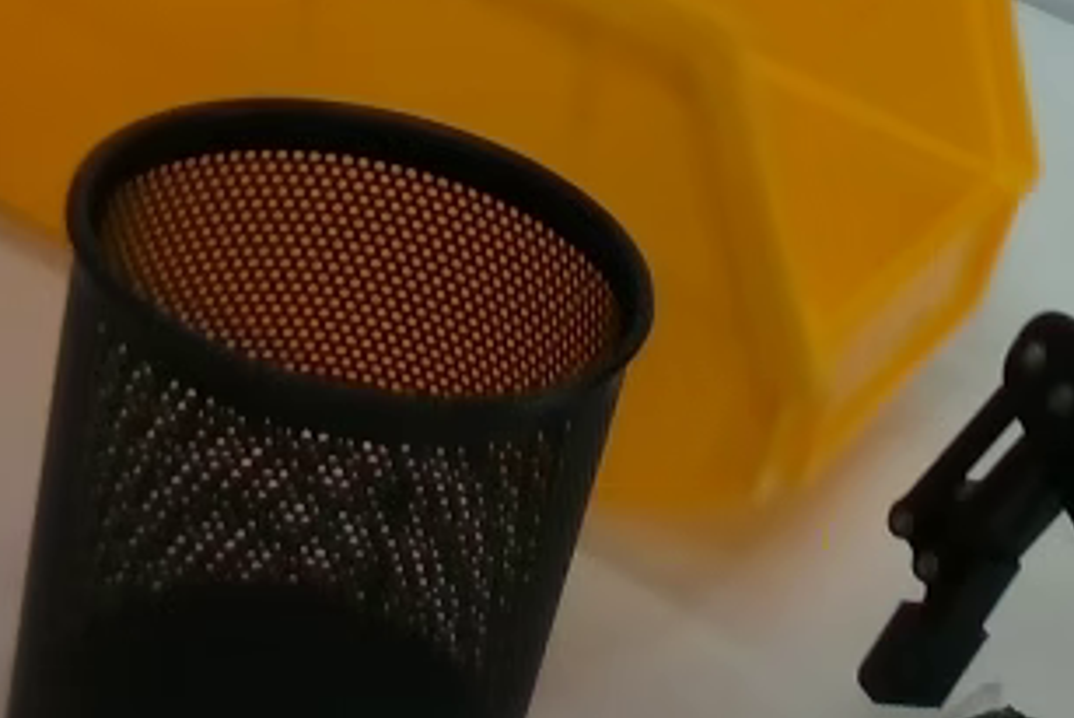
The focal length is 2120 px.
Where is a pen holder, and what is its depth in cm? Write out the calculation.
Position in the image: (323, 516)
Edge pixels: (36, 497), (570, 562)
Size in pixels = sqrt((570 - 36)**2 + (562 - 497)**2) = 538 px
Physical size ~ 7.6 cm
Depth = focal length * physical size / size in pixels = 2120 * 7.6 / 538 = 29.9 cm
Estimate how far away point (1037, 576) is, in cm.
47.3
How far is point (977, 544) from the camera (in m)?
0.37
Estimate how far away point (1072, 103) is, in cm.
74.0
